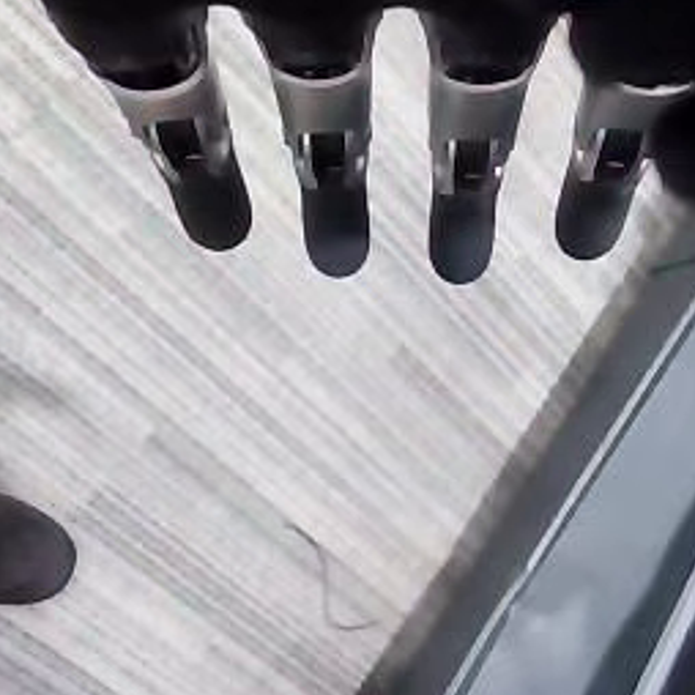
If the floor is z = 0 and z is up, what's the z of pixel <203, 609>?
0.0 centimeters.
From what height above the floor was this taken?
59.4 centimeters.
